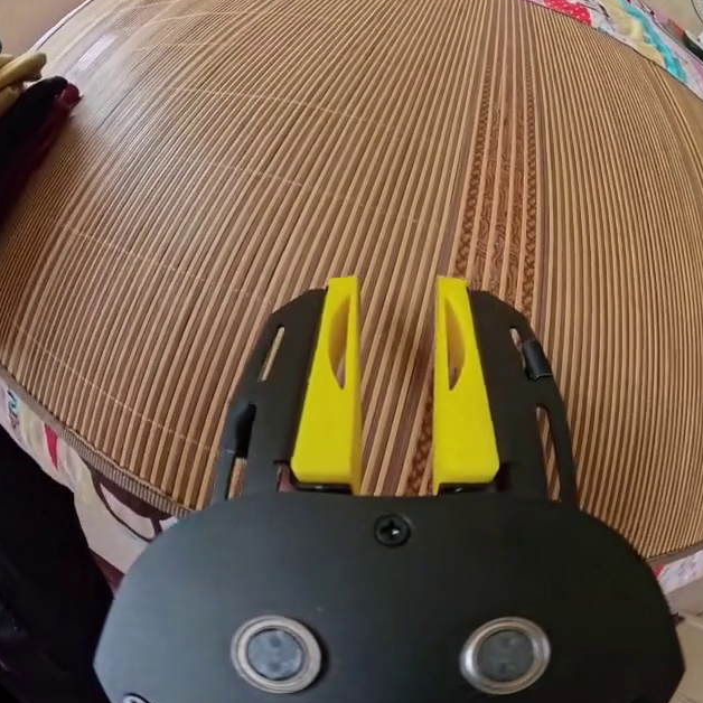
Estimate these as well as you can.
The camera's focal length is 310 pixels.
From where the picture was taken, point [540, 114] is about 22 centimetres away.
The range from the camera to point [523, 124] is 22 centimetres.
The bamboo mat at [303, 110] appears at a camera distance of 22 centimetres.
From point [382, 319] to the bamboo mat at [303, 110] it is 21 centimetres.
